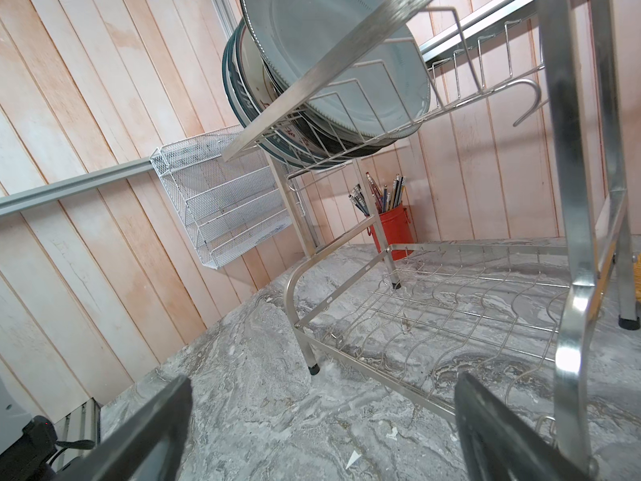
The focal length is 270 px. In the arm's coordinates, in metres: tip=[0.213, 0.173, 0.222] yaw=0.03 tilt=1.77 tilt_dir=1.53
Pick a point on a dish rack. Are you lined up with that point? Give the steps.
Dish rack: pixel (575, 125)
Going straight down, the gripper lands: below the picture
Error right in the picture ≈ 0.160 m
Error up in the picture ≈ 0.073 m
Picture right, in the arm's axes = (cos(yaw), sin(yaw)) = (cos(0.03), sin(0.03)) = (1.000, 0.030)
Picture up, in the arm's axes = (-sin(yaw), cos(yaw)) = (-0.030, 1.000)
Move = error right × picture right + error up × picture up = 0.160 × (1.000, 0.030) + 0.073 × (-0.030, 1.000) = (0.158, 0.078) m
New position = tip + move = (0.213, 0.173) + (0.158, 0.078) = (0.371, 0.251) m
Distance to move = √(0.158² + 0.078²) = 0.176 m
Lined up (within 0.02 m)? 0.176 ≥ 0.02, so no
